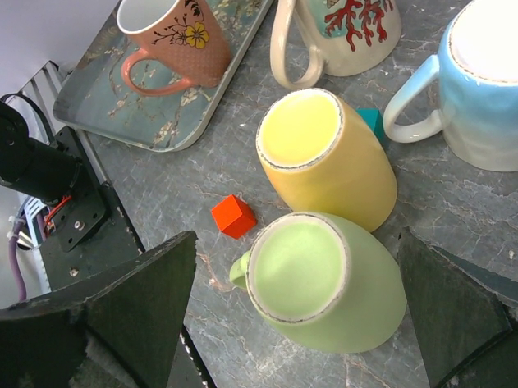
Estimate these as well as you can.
**Question:** If the cream mug at x=349, y=29 is the target, which direction of camera turn would correct the aim, left or right?
**Answer:** right

**Question:** Would taping a card over the left half of the image leave the tray at x=158, y=123 mostly uncovered?
**Answer:** no

**Question:** Which of the yellow mug at x=323, y=156 or the cream mug at x=349, y=29 could a straight wire from the camera reach only using the longer length?
**Answer:** the cream mug

